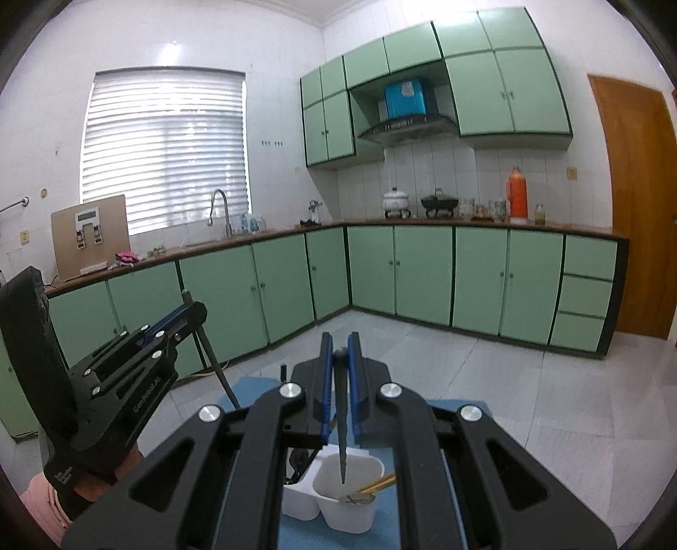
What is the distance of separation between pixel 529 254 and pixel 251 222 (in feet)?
6.57

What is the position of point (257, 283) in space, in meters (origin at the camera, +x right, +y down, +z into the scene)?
(-0.518, 0.033, 1.574)

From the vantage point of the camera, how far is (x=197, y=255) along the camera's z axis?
4.197 ft

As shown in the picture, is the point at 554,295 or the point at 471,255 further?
the point at 471,255

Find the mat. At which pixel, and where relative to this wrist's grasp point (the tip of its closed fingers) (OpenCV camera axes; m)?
(250,391), offset (-0.212, 0.229, 0.414)

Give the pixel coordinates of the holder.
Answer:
(338, 499)

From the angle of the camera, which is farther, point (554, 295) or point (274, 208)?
point (274, 208)

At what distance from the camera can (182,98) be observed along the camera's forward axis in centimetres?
138.8

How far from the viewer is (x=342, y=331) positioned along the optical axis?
1.91 m

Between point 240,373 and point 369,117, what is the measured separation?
2.29 m

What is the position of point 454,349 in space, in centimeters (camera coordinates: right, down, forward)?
(71.3, 44.8, 147.4)

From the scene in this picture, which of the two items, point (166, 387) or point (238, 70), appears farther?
point (238, 70)

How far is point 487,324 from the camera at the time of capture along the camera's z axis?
1.48 meters

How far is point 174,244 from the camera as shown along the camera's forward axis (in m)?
1.60

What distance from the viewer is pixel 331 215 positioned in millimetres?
2695

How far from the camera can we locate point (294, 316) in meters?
1.83

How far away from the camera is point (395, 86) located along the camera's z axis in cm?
165.4

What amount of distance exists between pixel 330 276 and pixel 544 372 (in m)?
1.68

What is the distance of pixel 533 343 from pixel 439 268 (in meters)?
0.82
